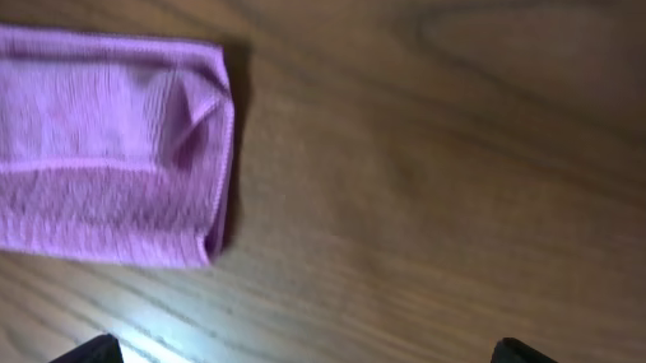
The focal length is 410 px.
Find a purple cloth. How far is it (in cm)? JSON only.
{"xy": [66, 125], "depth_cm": 23.1}
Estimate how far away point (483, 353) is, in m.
0.21
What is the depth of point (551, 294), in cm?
21.2
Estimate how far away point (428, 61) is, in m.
0.22
